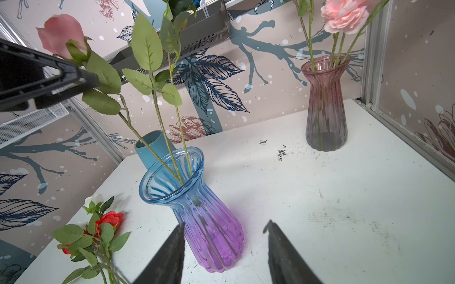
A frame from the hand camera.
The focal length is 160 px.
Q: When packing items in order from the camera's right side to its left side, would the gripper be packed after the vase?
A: No.
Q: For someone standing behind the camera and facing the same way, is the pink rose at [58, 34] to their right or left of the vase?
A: Left.
